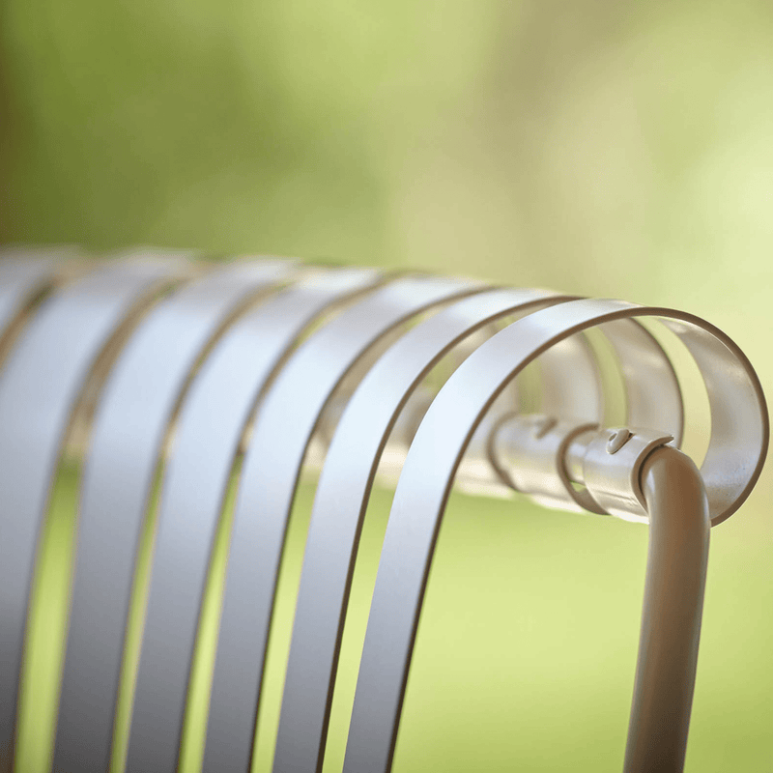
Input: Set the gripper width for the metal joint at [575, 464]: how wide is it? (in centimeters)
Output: 3.4
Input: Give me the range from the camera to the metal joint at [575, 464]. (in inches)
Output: 19.7
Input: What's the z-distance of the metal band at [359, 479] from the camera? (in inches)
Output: 18.9
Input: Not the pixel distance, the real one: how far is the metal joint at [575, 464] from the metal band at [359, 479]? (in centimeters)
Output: 8.4
